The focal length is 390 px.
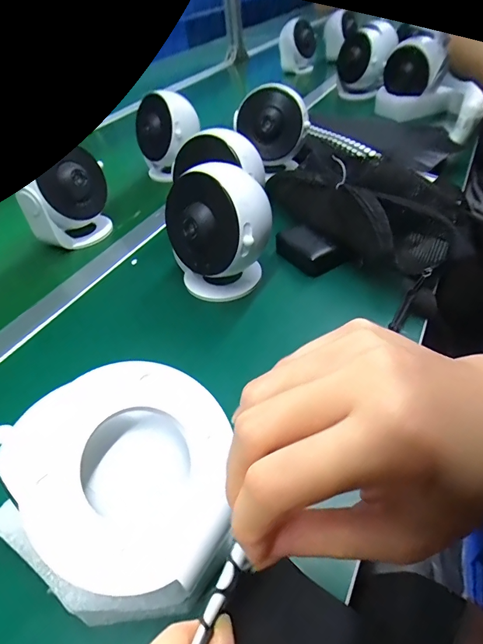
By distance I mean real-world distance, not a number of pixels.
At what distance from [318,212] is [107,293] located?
260mm

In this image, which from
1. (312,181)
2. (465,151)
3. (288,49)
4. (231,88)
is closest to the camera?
(312,181)

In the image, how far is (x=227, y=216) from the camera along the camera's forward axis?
351 mm

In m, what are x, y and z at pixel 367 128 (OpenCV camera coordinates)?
(0.235, -0.361, 0.728)

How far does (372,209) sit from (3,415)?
384 millimetres

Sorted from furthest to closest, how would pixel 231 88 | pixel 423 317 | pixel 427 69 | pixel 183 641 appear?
pixel 231 88 > pixel 427 69 > pixel 423 317 > pixel 183 641

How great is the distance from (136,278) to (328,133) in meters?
0.398

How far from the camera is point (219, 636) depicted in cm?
12.3

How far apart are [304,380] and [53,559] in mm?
104

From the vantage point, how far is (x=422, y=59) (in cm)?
69.1

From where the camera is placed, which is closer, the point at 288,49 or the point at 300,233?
the point at 300,233

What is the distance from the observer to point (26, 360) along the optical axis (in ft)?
1.295

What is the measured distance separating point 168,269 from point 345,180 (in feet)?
0.746

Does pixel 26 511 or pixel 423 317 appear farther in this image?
pixel 423 317

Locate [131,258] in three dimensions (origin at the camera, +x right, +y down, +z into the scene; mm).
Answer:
(-135, -78, 482)

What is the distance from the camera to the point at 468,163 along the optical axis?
0.592 metres

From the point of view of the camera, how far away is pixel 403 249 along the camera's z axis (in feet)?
1.474

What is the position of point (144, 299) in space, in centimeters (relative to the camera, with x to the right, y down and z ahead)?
(-11.3, -2.6, 45.6)

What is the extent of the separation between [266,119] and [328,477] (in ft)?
1.871

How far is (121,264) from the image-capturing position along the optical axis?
480mm

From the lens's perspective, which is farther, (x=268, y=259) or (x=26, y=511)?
(x=268, y=259)

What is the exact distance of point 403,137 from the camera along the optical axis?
25.76 inches

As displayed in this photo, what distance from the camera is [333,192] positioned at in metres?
0.431
